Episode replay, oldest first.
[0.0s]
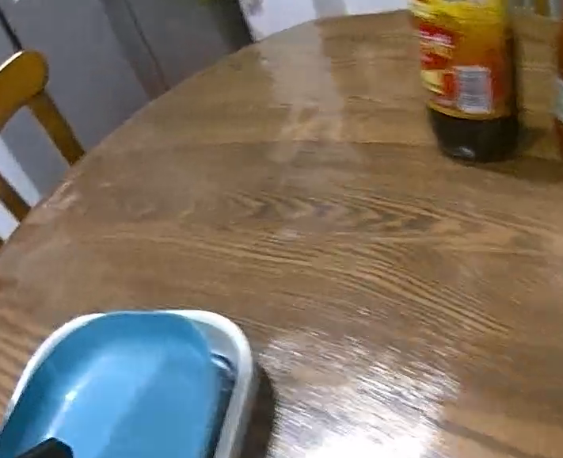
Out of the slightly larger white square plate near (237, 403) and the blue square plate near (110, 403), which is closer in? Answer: slightly larger white square plate
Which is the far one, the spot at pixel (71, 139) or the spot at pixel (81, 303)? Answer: spot at pixel (71, 139)
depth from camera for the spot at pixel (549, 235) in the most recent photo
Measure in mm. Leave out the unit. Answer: 244
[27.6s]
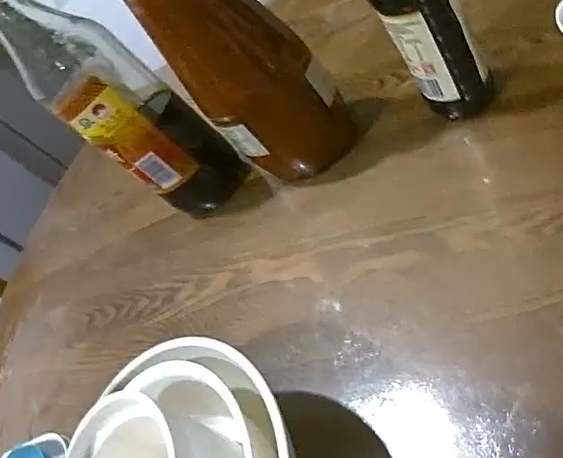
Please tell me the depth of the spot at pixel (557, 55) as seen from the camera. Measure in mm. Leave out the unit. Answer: 265
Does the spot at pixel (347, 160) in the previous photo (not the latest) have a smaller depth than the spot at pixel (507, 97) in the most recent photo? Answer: no
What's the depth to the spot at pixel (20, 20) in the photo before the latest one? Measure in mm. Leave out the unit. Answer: 1167
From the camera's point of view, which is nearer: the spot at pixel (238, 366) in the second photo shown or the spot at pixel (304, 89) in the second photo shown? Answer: spot at pixel (238, 366) in the second photo shown
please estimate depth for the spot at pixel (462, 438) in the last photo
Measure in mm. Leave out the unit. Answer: 172
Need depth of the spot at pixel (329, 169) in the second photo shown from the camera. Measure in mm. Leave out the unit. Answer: 316
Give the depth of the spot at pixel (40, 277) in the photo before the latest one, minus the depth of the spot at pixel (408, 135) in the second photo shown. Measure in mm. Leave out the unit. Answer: 80
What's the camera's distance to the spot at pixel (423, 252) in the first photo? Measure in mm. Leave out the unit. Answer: 260
